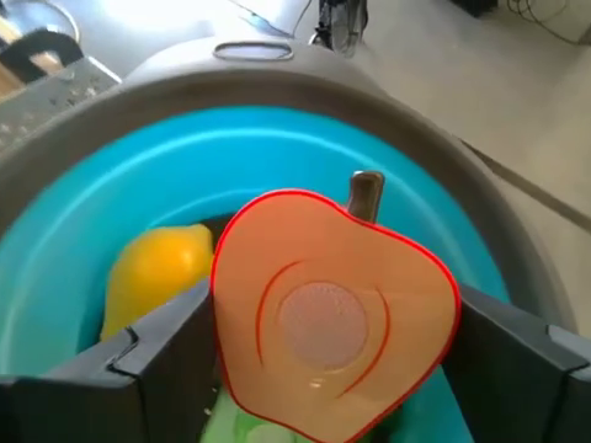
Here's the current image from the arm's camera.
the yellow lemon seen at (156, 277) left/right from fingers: 6 cm left
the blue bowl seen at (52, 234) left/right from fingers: 10 cm left
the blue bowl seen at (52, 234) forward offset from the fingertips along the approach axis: 4 cm
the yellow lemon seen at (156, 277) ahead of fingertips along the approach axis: 4 cm
